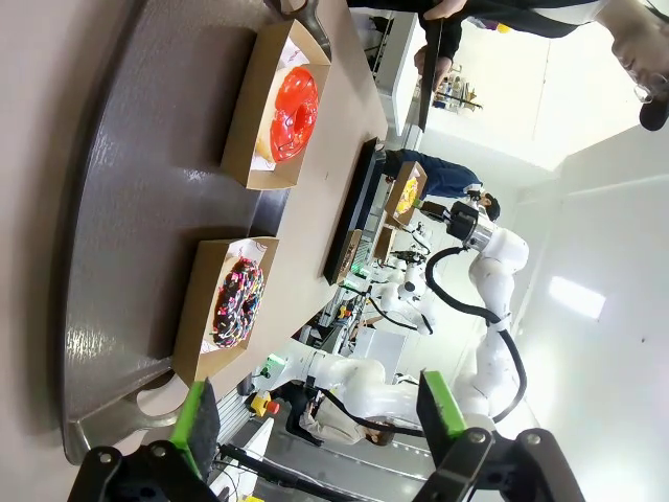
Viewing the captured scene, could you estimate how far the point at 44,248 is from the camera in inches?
6.45

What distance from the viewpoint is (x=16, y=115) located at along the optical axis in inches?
4.79

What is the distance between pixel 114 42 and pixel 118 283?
15.7 cm

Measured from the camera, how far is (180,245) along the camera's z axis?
297mm

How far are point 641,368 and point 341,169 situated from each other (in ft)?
7.359

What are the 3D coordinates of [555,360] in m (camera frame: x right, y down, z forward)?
(1.994, 0.891, 2.827)

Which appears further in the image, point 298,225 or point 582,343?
point 582,343

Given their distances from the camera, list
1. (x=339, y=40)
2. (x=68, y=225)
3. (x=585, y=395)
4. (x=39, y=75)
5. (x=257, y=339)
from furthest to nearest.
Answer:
(x=585, y=395) > (x=257, y=339) > (x=339, y=40) > (x=68, y=225) > (x=39, y=75)

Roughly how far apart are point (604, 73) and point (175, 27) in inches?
192.84

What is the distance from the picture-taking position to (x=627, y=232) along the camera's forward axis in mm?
2235

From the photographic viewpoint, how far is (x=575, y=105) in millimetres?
3847

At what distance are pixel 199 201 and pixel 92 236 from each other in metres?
0.117

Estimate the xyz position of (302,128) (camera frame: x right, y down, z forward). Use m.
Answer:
(-0.025, -0.129, 0.358)

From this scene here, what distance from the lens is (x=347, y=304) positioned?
2.987 m

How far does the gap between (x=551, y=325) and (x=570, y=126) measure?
268.1 centimetres

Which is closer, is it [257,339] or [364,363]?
[257,339]

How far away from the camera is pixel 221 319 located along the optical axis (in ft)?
1.107

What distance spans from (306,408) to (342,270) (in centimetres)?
299.8

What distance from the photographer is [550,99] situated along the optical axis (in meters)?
4.119

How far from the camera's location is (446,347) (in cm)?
417.6

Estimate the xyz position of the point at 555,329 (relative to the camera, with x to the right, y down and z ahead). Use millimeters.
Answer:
(2092, 656, 3012)

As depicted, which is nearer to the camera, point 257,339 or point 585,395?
point 257,339

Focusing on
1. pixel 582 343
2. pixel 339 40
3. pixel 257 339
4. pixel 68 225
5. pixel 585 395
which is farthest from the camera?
pixel 582 343
